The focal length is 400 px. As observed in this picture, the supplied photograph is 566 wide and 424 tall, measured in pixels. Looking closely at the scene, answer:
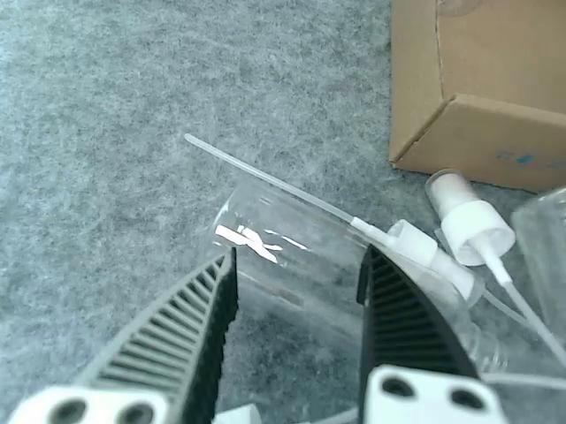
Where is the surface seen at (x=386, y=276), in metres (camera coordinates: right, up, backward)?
(0.031, -0.018, -0.118)

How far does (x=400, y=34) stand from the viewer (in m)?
0.242

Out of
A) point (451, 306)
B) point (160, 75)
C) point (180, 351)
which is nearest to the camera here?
point (180, 351)

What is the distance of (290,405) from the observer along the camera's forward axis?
161 mm

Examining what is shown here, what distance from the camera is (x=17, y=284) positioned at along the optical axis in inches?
6.72

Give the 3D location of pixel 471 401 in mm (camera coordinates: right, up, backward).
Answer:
(34, -33, -71)

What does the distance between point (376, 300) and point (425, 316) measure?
0.014 meters

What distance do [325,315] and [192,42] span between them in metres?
0.168

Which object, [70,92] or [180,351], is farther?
[70,92]

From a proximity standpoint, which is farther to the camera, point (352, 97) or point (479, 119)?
point (352, 97)

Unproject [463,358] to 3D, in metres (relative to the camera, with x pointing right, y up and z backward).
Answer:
(0.037, -0.029, -0.082)

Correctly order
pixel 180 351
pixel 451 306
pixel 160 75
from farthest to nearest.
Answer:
pixel 160 75 → pixel 451 306 → pixel 180 351

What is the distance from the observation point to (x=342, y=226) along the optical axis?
0.612 feet

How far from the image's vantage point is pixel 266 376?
0.538ft

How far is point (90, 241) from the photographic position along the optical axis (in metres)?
0.180

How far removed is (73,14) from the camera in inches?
9.12

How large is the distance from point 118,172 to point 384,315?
0.147 m

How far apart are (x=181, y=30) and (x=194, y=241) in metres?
0.129

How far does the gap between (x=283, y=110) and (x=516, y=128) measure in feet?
0.365

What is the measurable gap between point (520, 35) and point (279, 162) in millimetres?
201

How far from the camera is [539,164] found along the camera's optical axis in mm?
187

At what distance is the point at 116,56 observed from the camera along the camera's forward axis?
0.218 m

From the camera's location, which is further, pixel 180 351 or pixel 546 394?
pixel 546 394
